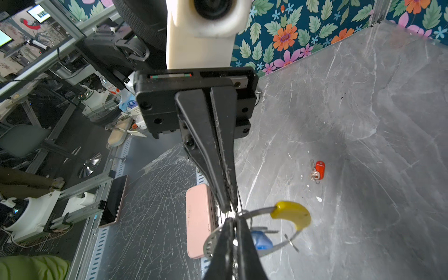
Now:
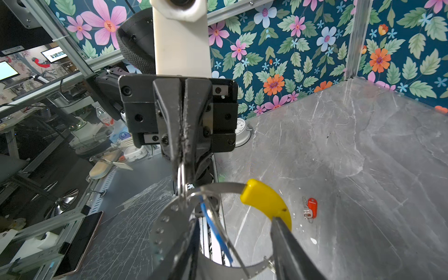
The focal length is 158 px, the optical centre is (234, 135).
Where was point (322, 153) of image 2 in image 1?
[335, 115]
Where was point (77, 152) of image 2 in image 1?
[91, 120]
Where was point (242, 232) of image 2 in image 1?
[252, 191]
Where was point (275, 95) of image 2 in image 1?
[286, 50]
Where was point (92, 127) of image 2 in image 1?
[99, 96]
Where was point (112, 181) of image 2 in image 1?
[130, 148]
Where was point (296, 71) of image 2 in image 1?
[312, 19]
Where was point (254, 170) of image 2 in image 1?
[263, 134]
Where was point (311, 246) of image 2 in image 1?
[316, 203]
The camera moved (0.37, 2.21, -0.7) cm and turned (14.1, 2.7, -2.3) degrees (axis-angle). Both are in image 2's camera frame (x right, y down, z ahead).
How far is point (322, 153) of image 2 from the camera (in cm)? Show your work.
In image 1: (335, 115)
Lens distortion: small
With the camera's turn undone = (335, 115) rotated by (-14.1, -2.7, 2.3) degrees = (325, 158)
Parallax in y = 158 - 153 = 5 px, too small to triangulate
Estimated depth: about 48.8 cm
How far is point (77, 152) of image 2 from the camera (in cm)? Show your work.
In image 1: (91, 120)
Lens distortion: small
With the camera's turn undone = (91, 120) rotated by (-14.1, -2.7, 2.3) degrees = (76, 153)
Parallax in x = 76 - 77 = -1 px, too small to triangulate
Estimated depth: about 102.2 cm
